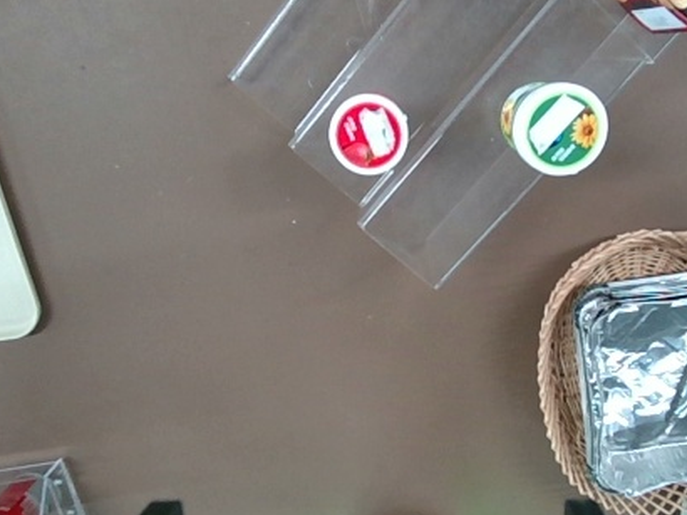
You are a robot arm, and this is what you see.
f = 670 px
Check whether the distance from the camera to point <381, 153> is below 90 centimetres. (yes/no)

Yes.

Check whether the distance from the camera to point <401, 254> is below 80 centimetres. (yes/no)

Yes.

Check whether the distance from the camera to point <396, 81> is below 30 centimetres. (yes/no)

No.

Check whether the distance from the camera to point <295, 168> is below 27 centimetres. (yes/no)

No.

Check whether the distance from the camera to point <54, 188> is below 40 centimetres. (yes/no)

No.

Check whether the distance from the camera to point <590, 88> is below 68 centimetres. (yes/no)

Yes.

